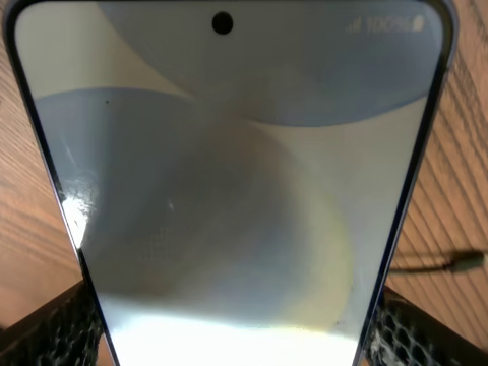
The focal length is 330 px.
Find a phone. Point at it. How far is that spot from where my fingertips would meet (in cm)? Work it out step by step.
Where the fingertips would meet: pixel (236, 300), depth ≈ 9.5 cm
Phone: pixel (231, 115), depth ≈ 5.9 cm
Forward = object depth - fingertip depth = 5.9 - 9.5 = -3.6 cm
Right of the fingertips ≈ -0.1 cm
Down from the fingertips ≈ -4.6 cm
Distance = √(forward² + right² + down²) = √((-3.6)² + (-0.1)² + (-4.6)²) = 5.8 cm
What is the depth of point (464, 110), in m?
0.147
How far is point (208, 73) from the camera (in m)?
0.056
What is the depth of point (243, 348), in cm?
9.0
